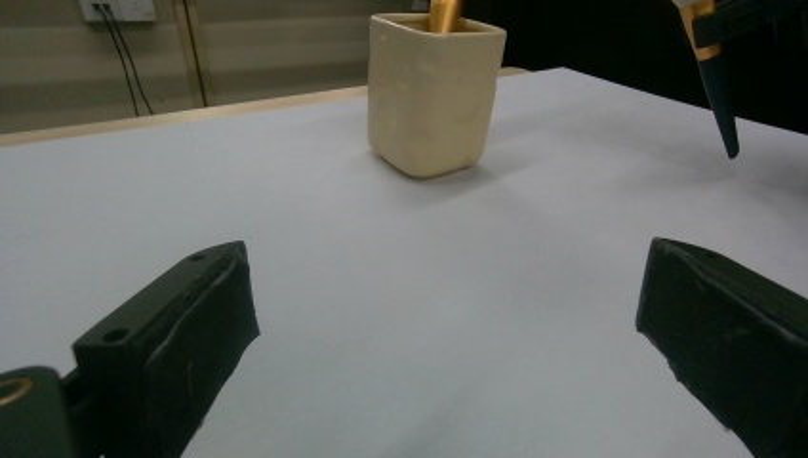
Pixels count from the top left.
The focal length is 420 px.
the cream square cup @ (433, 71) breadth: 98 millimeters
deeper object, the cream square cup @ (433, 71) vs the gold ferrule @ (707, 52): The gold ferrule
